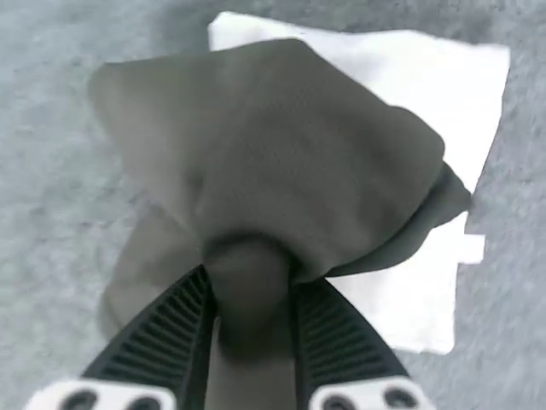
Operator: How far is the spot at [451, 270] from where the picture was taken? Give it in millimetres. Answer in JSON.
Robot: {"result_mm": 206}
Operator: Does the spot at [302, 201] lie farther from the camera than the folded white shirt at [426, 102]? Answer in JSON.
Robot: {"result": false}
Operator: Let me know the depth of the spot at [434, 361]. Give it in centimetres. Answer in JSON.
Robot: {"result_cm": 24}
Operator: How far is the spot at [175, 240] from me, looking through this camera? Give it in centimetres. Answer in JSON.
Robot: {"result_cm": 20}
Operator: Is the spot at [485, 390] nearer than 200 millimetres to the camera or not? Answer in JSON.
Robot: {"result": false}
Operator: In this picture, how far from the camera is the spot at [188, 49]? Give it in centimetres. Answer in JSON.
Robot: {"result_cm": 21}
